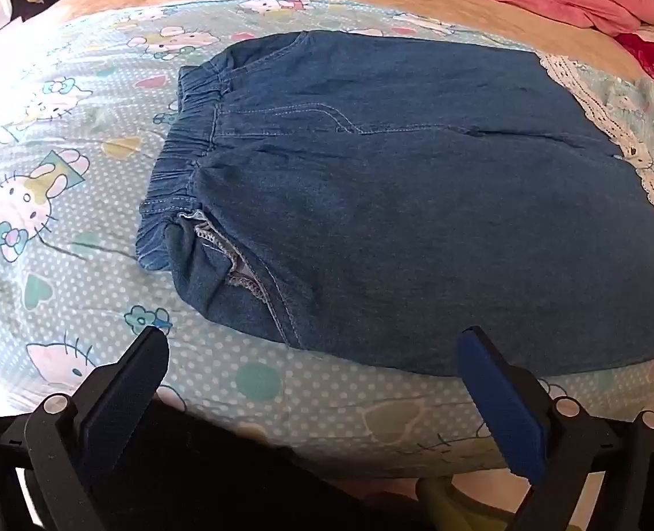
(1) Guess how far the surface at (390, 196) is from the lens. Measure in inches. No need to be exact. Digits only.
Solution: 9
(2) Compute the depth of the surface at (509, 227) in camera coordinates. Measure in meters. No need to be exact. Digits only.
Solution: 0.21
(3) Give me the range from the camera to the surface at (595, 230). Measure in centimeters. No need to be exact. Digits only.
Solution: 22
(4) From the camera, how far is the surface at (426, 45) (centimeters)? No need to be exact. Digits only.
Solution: 35
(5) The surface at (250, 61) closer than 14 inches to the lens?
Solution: yes
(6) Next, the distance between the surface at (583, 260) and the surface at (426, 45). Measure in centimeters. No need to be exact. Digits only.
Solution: 31
